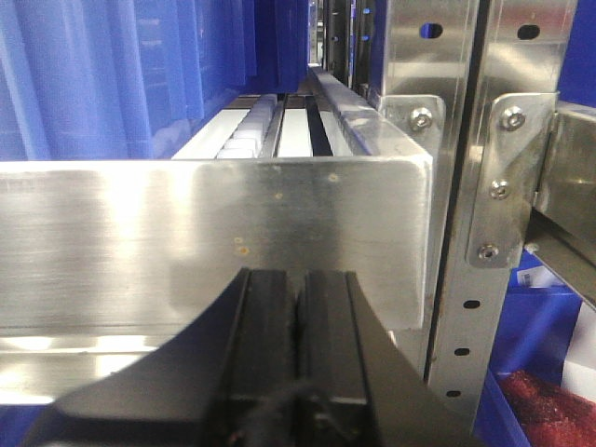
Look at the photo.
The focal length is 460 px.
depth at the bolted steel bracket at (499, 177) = 298 mm
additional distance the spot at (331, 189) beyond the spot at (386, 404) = 94 mm
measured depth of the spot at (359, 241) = 166 mm
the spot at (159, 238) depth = 167 mm
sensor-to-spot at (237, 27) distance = 464 mm
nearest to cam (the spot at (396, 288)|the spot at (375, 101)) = the spot at (396, 288)
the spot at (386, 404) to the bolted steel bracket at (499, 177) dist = 267 mm
